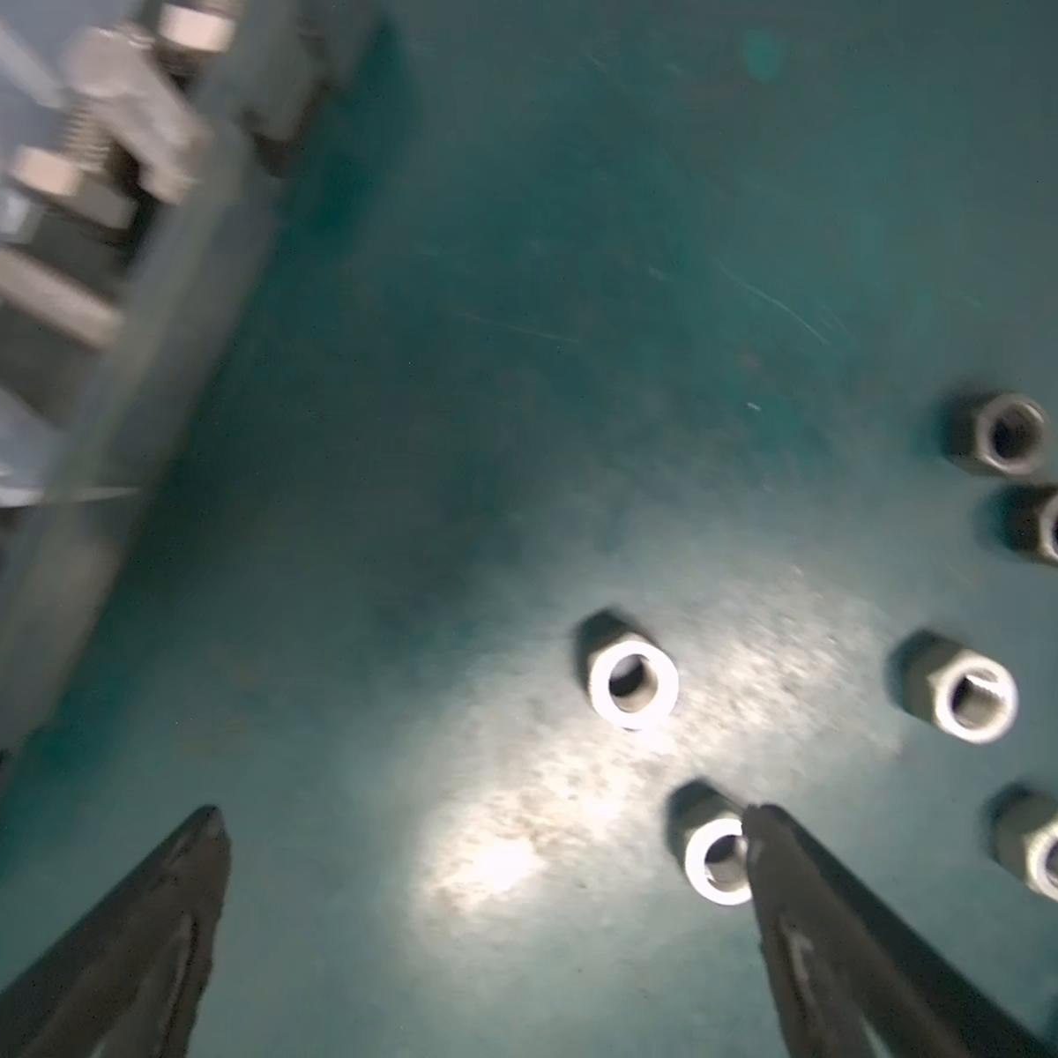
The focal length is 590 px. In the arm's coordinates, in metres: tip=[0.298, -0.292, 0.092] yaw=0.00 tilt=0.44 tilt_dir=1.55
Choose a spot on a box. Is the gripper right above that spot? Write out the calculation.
Box: pixel (78, 567)
Where the gripper would land: (474, 689)
Error right in the picture ≈ -0.099 m
Error up in the picture ≈ 0.037 m
Picture right, in the arm's axes = (cos(yaw), sin(yaw)) = (cos(0.00), sin(0.00)) = (1.000, 0.000)
Picture up, in the arm's axes = (-sin(yaw), cos(yaw)) = (0.000, 1.000)
Move = error right × picture right + error up × picture up = -0.099 × (1.000, 0.000) + 0.037 × (0.000, 1.000) = (-0.099, 0.037) m
New position = tip + move = (0.298, -0.292) + (-0.099, 0.037) = (0.199, -0.255) m
Distance to move = √((-0.099)² + 0.037²) = 0.106 m
Lined up (within 0.02 m)? 0.106 ≥ 0.02, so no
